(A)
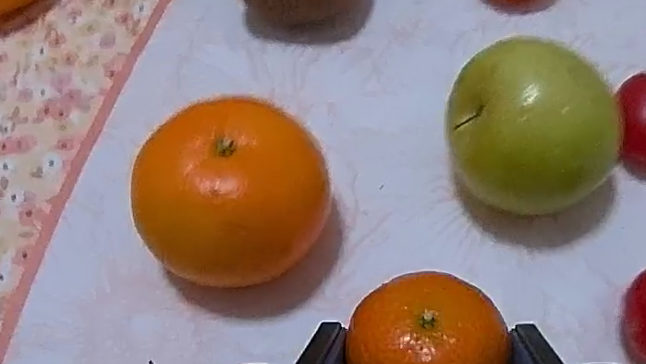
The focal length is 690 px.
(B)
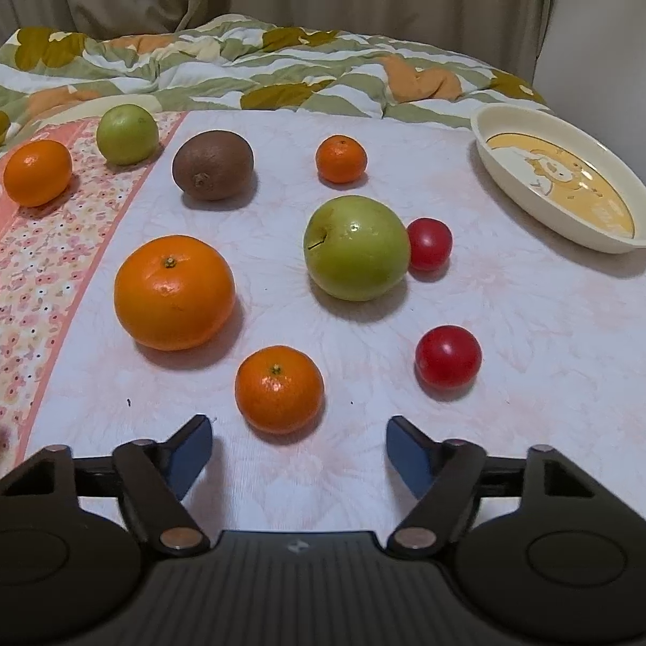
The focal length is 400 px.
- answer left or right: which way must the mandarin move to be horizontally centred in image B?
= right
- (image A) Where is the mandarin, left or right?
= right
